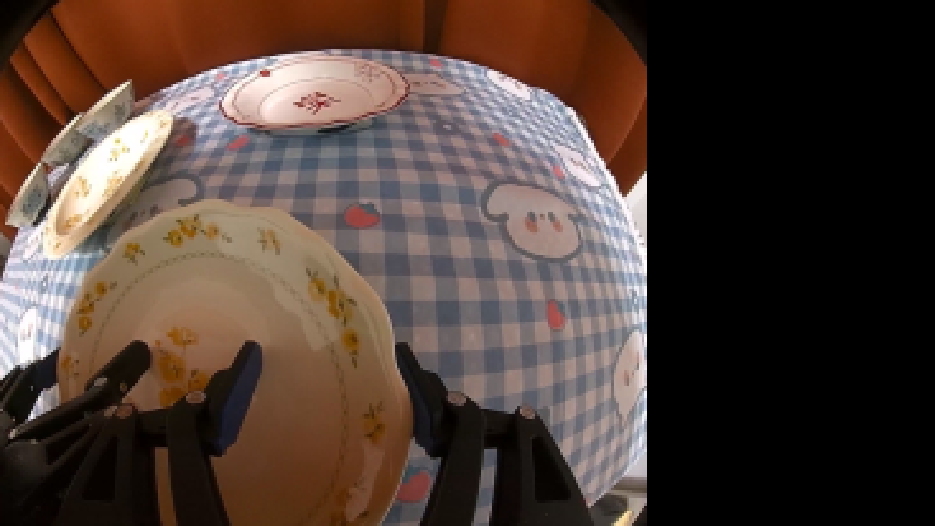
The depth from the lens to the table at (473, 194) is 6.6 inches.
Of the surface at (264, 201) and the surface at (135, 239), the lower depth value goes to the surface at (135, 239).
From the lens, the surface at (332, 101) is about 8.8 inches away.
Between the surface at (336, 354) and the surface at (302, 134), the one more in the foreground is the surface at (336, 354).
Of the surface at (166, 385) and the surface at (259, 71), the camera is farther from the surface at (259, 71).
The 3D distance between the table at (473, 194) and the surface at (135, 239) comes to 9.3 inches.
